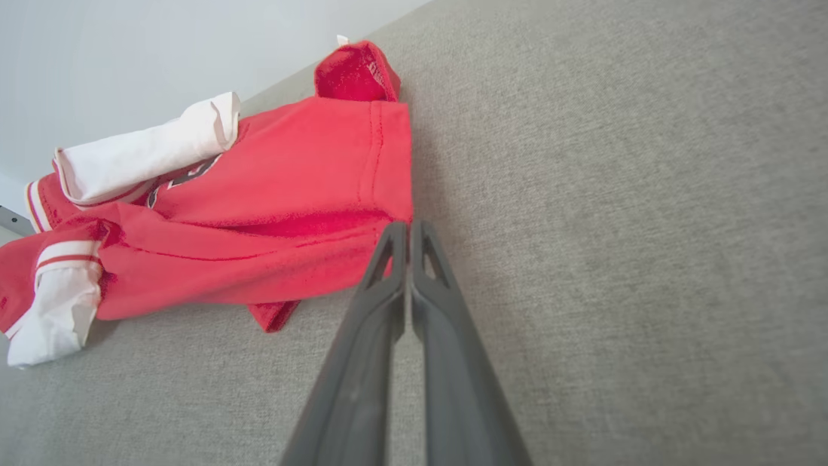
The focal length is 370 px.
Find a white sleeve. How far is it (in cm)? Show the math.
Pixel: (105, 169)
Edges: (61, 184), (237, 126)
Size in pixels = √((237 − 61)² + (184 − 126)²) = 185 px
Physical size ≈ 13.0 cm
Distance from the camera = focal length × physical size / size in pixels = 370 × 13.0 / 185 = 26.0 cm
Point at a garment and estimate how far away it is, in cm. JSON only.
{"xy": [252, 231], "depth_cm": 17.4}
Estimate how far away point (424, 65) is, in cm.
22.4
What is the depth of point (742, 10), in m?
0.138
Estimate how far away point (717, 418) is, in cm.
8.4
